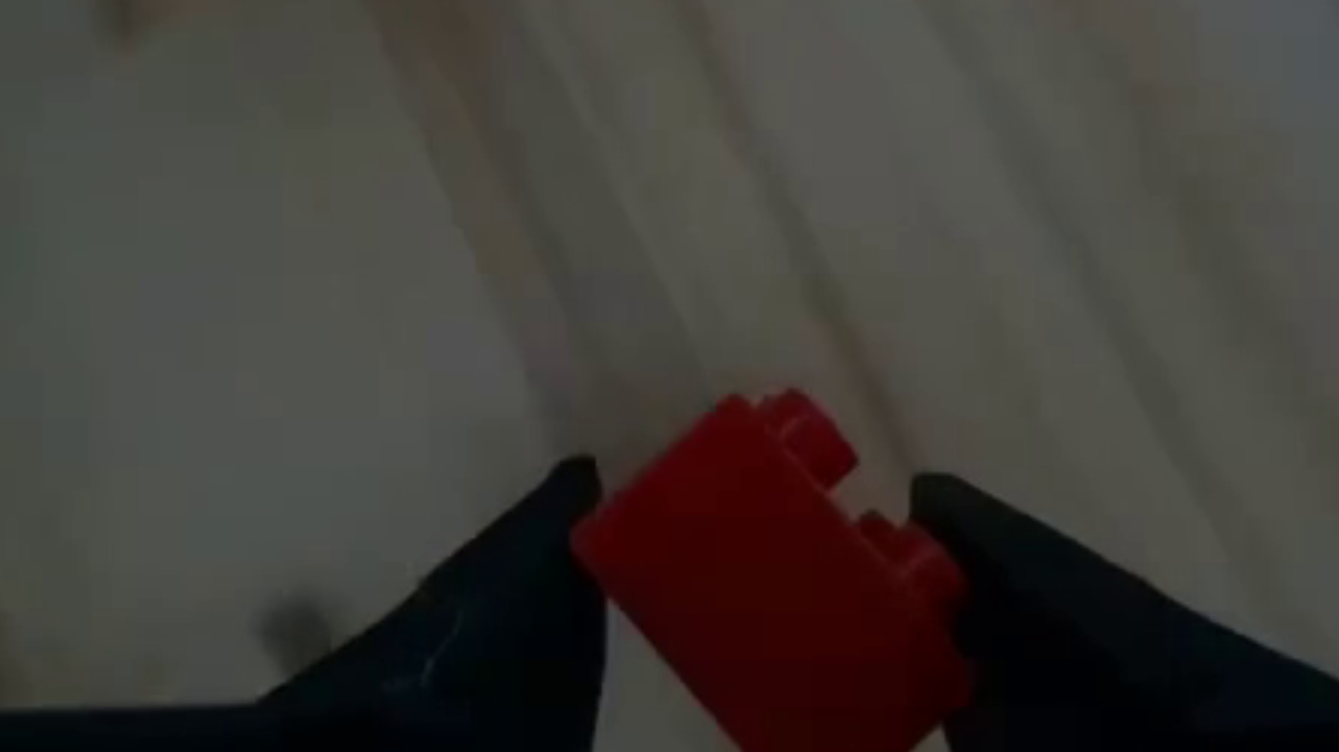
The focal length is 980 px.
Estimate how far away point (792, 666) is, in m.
0.083
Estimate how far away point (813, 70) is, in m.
0.158
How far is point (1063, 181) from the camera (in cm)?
15.3
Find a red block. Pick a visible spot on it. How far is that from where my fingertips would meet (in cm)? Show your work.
Where the fingertips would meet: pixel (770, 504), depth ≈ 10.9 cm
Red block: pixel (792, 603), depth ≈ 8.3 cm
Forward = object depth - fingertip depth = 8.3 - 10.9 = -2.6 cm
Right of the fingertips ≈ -0.1 cm
Down from the fingertips ≈ 0.4 cm
Straight-line distance = √(forward² + right² + down²) = √((-2.6)² + (-0.1)² + 0.4²) = 2.6 cm
